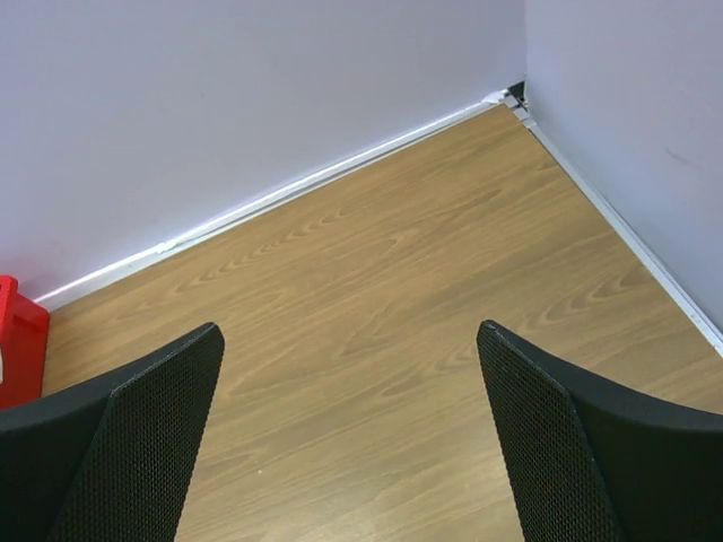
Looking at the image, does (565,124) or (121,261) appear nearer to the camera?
(565,124)

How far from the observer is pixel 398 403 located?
42.6 centimetres

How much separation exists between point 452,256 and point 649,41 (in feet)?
0.84

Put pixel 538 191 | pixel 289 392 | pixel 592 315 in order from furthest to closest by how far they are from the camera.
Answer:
pixel 538 191, pixel 289 392, pixel 592 315

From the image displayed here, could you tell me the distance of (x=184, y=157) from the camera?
54.8 centimetres

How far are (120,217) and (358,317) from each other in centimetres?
36.0

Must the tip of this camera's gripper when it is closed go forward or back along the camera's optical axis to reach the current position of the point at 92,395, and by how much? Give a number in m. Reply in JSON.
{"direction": "back", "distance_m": 0.062}

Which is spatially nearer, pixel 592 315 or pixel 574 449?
pixel 574 449

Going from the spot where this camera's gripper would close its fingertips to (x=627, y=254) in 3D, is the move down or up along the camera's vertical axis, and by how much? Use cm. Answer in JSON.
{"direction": "up", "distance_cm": 3.8}

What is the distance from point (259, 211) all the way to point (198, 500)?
35.9 centimetres

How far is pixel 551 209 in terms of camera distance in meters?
0.48

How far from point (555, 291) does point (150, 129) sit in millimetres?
477

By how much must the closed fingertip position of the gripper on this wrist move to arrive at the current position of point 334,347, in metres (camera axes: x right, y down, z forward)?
(-0.026, 0.059, 0.326)

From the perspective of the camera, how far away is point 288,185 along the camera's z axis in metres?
0.62

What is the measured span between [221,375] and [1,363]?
0.25 meters

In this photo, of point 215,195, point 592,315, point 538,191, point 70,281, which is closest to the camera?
point 592,315

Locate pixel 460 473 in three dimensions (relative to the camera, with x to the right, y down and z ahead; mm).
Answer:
(82, 172, 380)

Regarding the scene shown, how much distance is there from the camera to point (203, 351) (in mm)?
133

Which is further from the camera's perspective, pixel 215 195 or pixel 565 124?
pixel 215 195

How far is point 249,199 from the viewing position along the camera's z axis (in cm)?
62.4

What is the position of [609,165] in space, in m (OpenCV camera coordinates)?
(0.275, -0.121, 0.493)

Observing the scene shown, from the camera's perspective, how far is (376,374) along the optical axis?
446mm

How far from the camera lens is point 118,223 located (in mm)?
596

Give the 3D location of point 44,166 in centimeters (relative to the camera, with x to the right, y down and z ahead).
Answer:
(-36.8, -12.3, 50.4)

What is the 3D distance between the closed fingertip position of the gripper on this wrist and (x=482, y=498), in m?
0.29

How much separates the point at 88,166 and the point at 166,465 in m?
0.53

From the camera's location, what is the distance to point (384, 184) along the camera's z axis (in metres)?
0.57
